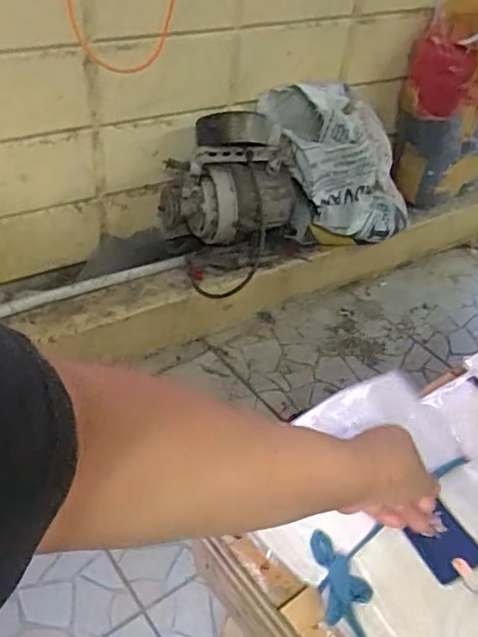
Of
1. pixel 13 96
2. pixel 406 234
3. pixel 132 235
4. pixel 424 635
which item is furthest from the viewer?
pixel 406 234

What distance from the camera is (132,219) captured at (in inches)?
53.23

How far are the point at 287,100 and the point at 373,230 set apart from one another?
0.35 metres

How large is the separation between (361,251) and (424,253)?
233 millimetres

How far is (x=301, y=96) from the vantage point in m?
1.34

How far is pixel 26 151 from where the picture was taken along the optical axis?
1.15m

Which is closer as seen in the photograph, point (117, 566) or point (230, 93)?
point (117, 566)

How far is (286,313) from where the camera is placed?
1.47 metres

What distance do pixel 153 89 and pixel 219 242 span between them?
336 mm

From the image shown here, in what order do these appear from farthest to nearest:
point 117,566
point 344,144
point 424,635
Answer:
point 344,144
point 117,566
point 424,635

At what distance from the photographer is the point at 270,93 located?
1307 mm

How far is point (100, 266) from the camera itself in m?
1.37

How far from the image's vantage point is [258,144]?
48.22 inches

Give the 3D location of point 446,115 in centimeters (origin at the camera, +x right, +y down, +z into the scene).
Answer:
(50.3, -48.9, 148.8)

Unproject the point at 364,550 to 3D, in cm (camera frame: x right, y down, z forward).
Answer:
(9.9, 18.3, 46.2)

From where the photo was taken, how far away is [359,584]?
0.45 metres

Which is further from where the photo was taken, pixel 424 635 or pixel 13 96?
pixel 13 96

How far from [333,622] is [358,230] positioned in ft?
3.56

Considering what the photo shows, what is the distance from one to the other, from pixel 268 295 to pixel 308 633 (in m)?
0.99

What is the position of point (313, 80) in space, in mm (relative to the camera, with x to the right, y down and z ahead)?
(168, -535, 1394)

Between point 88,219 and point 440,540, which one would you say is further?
point 88,219

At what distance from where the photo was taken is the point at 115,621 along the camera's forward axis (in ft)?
2.98

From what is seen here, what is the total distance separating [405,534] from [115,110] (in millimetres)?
982
